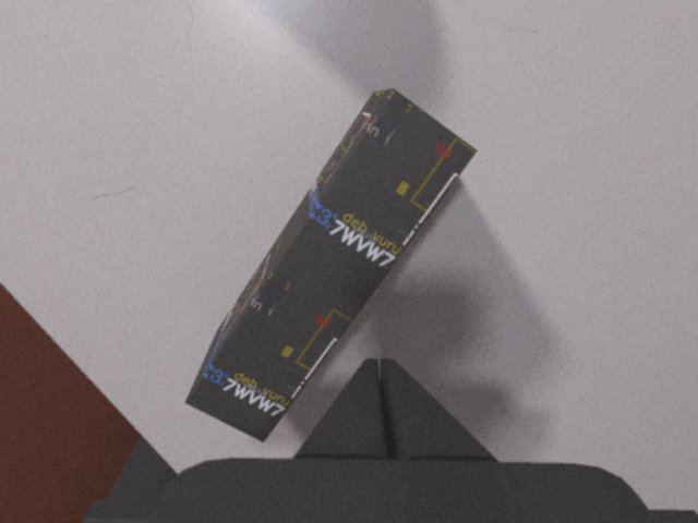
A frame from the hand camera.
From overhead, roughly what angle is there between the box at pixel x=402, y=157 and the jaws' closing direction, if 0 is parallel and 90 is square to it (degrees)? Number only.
57
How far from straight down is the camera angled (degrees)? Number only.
18
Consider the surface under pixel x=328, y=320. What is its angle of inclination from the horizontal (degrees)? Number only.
0
